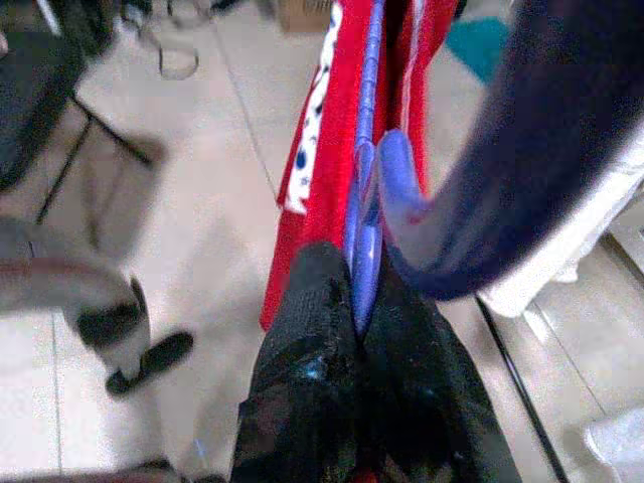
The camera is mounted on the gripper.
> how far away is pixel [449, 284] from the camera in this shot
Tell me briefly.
About 6.0 cm from the camera.
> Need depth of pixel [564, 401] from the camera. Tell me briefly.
I'd say 84.1 cm.
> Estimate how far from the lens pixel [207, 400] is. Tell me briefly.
Approximately 76.2 cm.
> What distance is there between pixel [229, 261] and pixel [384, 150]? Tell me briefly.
Best guess: 86.5 cm.
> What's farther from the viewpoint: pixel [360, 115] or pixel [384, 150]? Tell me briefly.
Pixel [360, 115], by depth.
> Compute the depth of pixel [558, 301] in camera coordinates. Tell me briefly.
The camera is 97.3 cm from pixel [558, 301].
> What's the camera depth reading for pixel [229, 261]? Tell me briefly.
Depth: 90.5 cm.
